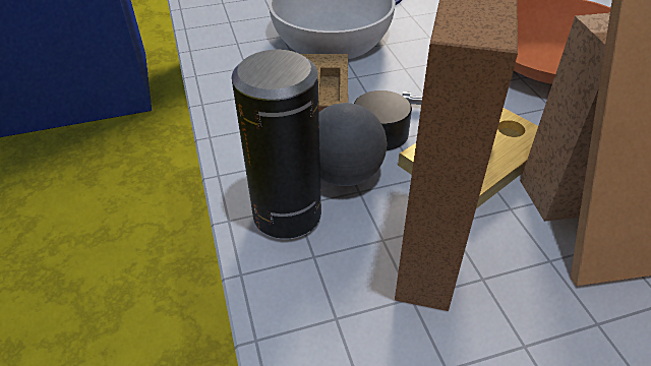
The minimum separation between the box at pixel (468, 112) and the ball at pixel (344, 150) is 3.7 centimetres.
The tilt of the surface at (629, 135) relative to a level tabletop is 70 degrees.
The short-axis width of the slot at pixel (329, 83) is 1.9 centimetres.
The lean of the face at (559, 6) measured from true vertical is 37 degrees.
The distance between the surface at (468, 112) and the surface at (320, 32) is 32.6 centimetres.
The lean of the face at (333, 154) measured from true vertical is 26 degrees.
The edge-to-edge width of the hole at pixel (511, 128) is 2.4 centimetres.
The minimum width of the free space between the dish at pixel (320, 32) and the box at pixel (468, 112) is 22.0 centimetres.
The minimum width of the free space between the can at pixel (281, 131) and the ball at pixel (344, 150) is 0.6 centimetres.
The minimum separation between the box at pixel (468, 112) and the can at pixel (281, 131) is 6.7 centimetres.
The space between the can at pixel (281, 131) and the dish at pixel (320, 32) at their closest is 18.7 centimetres.
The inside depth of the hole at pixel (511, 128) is 0.9 centimetres.
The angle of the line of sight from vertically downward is 46 degrees.
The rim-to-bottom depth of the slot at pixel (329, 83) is 1.0 centimetres.
